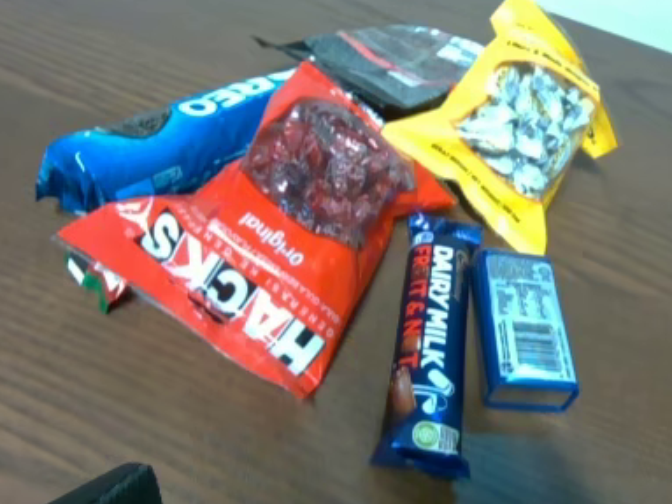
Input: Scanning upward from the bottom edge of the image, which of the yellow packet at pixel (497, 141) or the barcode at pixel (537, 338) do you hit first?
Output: the barcode
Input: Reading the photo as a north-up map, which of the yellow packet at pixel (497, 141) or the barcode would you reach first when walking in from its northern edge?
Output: the yellow packet
